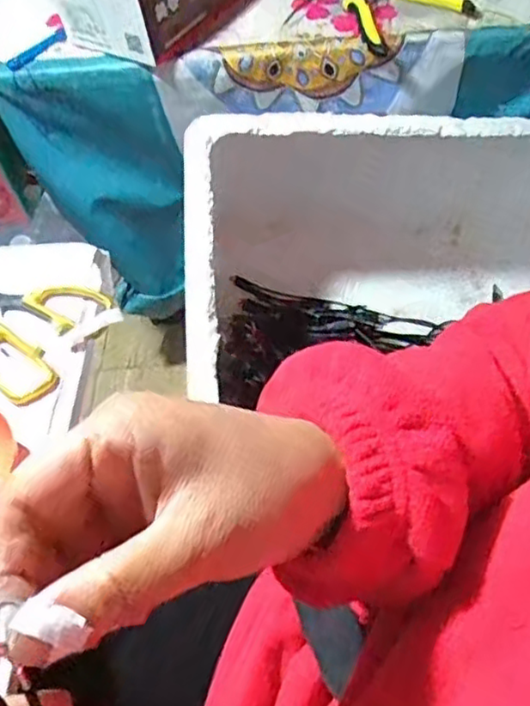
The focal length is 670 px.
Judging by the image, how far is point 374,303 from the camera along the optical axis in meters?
0.79

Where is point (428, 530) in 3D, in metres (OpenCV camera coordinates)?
(0.059, 0.063, 0.244)

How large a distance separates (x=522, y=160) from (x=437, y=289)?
0.682ft

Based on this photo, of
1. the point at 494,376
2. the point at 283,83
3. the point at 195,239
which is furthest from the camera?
the point at 283,83

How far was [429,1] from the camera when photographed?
0.64 m

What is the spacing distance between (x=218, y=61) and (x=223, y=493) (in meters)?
0.56

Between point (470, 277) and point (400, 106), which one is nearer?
point (400, 106)

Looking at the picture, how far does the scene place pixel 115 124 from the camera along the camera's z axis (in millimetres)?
724

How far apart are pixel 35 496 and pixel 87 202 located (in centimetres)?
66.8

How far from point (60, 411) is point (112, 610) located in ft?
0.99

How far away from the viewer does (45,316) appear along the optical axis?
51.9cm

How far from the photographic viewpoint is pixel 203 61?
0.66 m

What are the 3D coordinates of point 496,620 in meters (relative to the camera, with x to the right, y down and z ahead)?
(0.083, 0.096, 0.245)

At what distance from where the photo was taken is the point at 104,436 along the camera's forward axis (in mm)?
219

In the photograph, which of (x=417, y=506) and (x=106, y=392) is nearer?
(x=417, y=506)

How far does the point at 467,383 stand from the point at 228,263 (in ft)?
1.67

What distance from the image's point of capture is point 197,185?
0.58 metres

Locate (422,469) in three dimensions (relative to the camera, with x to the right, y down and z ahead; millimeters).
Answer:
(58, 42, 246)

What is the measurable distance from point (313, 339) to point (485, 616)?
0.48 metres

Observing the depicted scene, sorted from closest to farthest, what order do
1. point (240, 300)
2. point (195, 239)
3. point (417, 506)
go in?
1. point (417, 506)
2. point (195, 239)
3. point (240, 300)

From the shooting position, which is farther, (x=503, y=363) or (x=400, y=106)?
(x=400, y=106)

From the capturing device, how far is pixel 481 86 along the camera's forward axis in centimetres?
69.8

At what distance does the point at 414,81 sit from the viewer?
66.7 cm
